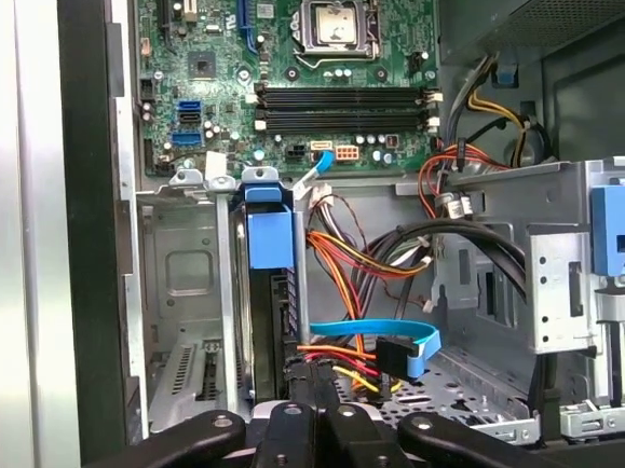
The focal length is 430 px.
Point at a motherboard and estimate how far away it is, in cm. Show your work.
Pixel: (281, 58)
Edge pixels: (140, 65), (435, 63)
Span in the image = sqrt((435 - 140)^2 + (65 - 63)^2) = 295 px
Actual span: about 24.7 cm
Distance from the camera = focal length * actual span / span in the image = 430 * 24.7 / 295 = 36.0 cm
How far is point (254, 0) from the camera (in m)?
0.35
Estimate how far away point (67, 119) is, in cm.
17.6
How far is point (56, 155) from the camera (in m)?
0.34
